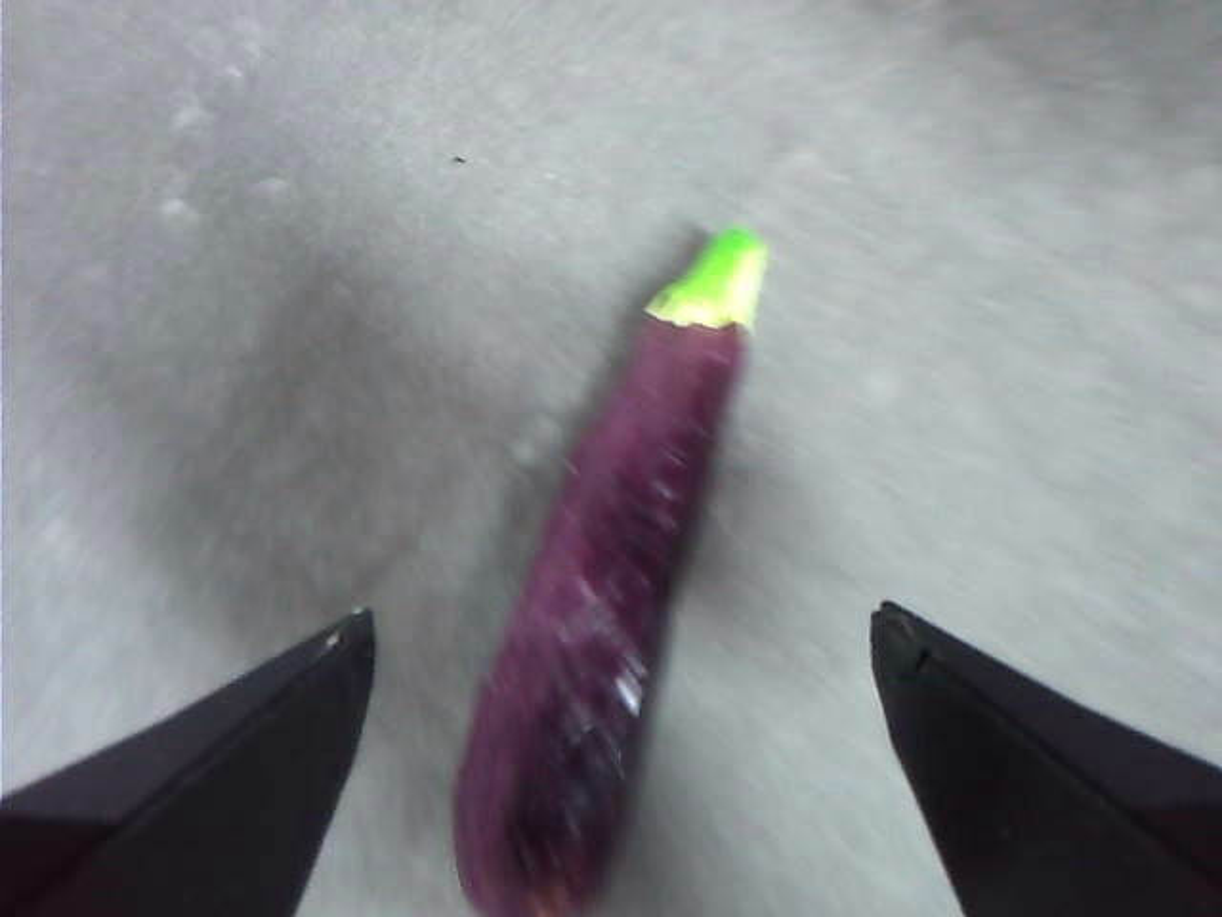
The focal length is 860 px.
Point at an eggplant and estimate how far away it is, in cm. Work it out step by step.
Location: (611, 595)
Opposite edges: (535, 552), (674, 588)
Size in pixels = sqrt((674 - 535)^2 + (588 - 552)^2) = 144 px
Physical size ≈ 3.6 cm
Distance from the camera = focal length * physical size / size in pixels = 860 * 3.6 / 144 = 21.5 cm
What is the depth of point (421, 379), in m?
0.259
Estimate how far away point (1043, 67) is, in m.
0.257
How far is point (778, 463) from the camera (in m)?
0.243
